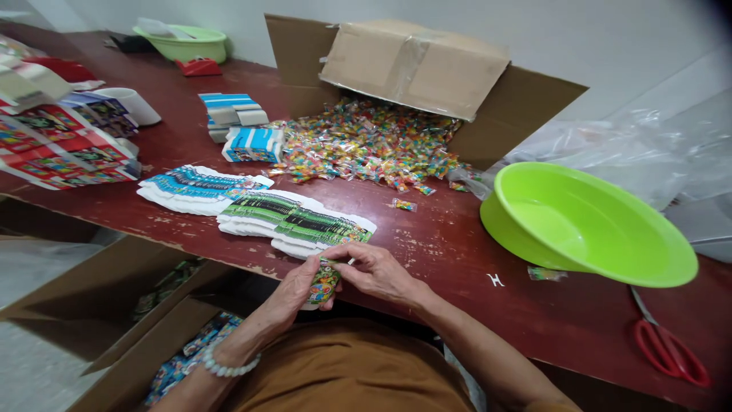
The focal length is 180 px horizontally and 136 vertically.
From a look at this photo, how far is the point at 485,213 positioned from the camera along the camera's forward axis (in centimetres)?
46.7

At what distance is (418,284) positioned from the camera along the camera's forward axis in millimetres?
237

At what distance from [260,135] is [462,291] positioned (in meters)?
0.68

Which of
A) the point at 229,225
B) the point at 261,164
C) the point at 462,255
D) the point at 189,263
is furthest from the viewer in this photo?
the point at 189,263

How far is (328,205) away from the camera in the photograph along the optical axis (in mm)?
437

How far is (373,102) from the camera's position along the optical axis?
56.5 centimetres

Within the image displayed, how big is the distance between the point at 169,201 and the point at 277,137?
31.3 cm

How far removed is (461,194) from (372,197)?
0.889 feet

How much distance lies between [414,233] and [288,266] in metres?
0.28

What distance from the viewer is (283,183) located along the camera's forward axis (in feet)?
1.52

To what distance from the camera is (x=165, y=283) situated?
0.81 metres

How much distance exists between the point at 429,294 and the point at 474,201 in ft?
1.33

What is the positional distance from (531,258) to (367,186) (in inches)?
17.40

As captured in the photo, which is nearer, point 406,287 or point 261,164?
point 406,287

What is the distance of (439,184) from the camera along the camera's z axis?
1.774 feet

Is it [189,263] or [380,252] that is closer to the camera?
[380,252]

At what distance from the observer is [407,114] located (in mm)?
575

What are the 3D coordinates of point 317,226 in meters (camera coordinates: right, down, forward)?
(-0.092, 0.059, 0.354)

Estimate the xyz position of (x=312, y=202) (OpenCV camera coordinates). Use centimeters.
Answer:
(-11.9, -0.4, 41.1)

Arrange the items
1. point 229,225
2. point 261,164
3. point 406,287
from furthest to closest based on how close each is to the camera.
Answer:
point 261,164 → point 229,225 → point 406,287

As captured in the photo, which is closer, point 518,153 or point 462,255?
point 462,255

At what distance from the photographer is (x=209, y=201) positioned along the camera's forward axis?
0.38 metres

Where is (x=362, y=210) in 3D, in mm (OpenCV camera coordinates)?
(-6, 22, 437)
